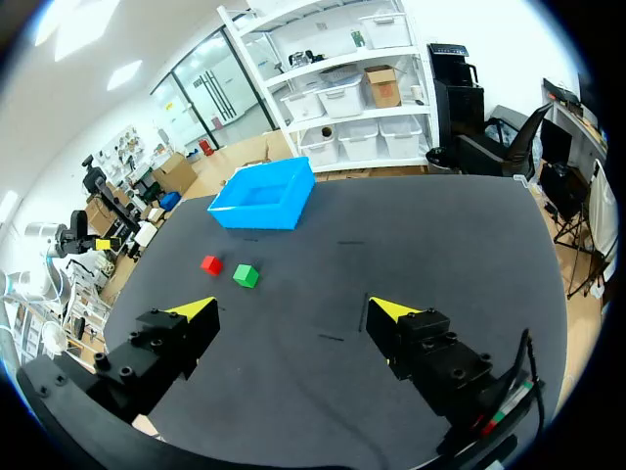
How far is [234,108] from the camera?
3219 millimetres

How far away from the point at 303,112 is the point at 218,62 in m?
2.75

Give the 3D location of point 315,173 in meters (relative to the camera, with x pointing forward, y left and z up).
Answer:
(1.789, -0.126, 0.485)

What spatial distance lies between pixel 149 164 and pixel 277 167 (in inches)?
175.07

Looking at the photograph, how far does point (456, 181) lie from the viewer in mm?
328

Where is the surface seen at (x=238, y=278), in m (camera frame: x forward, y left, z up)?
(0.345, 0.111, -0.088)

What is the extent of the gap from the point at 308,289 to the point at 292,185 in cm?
20.1

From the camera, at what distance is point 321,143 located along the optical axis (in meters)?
1.46

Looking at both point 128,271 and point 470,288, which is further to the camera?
point 128,271

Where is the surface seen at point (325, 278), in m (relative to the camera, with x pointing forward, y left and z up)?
(0.316, -0.038, -0.078)

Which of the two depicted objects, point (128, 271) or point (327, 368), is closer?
point (327, 368)

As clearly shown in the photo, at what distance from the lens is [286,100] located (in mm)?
1319

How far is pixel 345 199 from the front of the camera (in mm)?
421

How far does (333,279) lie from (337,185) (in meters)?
0.24

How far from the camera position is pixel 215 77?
9.044ft

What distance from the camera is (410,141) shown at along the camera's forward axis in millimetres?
1205

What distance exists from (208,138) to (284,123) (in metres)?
3.20

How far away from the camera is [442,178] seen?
0.35 metres

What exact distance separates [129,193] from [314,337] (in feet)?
13.36

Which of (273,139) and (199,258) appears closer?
(199,258)

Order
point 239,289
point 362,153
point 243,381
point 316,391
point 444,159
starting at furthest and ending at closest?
point 362,153 > point 444,159 > point 239,289 > point 243,381 > point 316,391

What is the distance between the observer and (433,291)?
0.23 metres

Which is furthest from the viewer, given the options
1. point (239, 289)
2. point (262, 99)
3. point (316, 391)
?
point (262, 99)
